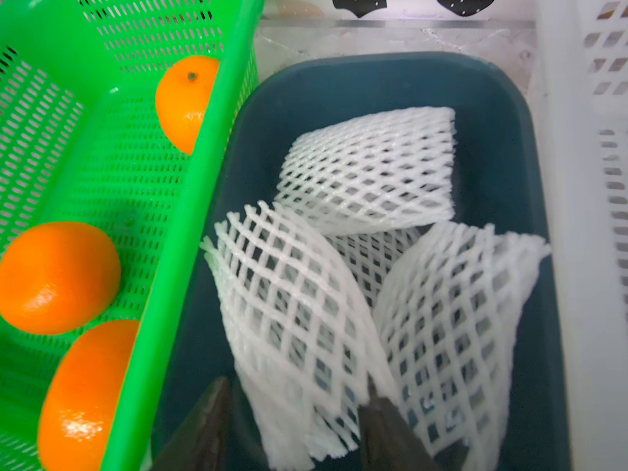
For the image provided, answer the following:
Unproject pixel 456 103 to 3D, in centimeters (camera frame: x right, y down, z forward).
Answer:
(8.7, -7.6, 18.0)

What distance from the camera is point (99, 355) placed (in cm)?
13.6

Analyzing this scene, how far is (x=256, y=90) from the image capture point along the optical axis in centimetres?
18.1

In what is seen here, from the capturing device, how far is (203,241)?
13.6cm

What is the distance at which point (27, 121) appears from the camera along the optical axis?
0.791 feet

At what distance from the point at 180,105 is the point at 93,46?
0.165 m

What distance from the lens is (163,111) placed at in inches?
8.09

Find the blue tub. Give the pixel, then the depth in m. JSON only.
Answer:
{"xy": [375, 75], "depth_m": 0.181}

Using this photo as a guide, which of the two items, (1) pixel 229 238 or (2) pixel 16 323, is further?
(2) pixel 16 323

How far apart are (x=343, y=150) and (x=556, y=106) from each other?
0.083m

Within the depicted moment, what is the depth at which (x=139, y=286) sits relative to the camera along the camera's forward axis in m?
0.216

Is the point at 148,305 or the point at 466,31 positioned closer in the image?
the point at 148,305

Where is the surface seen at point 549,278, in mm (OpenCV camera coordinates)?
(78, 13, 99)

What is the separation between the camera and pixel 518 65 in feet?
0.783

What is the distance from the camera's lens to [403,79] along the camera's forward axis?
0.590 ft

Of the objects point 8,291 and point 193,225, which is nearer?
point 193,225

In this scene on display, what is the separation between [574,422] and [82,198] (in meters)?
0.351

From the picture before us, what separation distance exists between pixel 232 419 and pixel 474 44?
312mm
